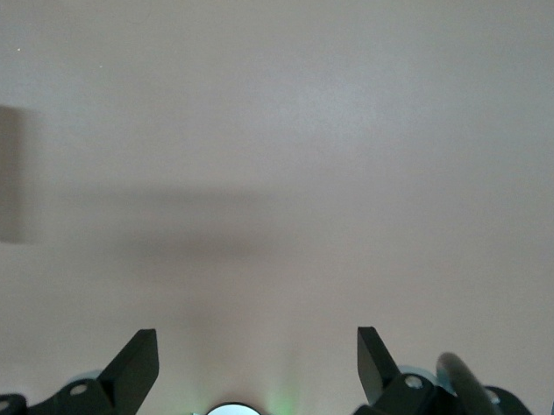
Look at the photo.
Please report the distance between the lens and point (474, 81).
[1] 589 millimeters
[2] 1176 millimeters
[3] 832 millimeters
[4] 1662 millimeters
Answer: 1
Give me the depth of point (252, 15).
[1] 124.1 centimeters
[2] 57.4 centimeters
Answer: 2
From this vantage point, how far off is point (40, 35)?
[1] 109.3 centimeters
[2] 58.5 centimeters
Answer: 2
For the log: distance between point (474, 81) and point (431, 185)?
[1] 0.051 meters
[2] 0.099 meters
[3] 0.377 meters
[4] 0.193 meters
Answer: 4
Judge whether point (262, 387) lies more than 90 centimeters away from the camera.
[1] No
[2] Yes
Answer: 1
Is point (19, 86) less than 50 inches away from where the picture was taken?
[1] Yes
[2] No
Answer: 1
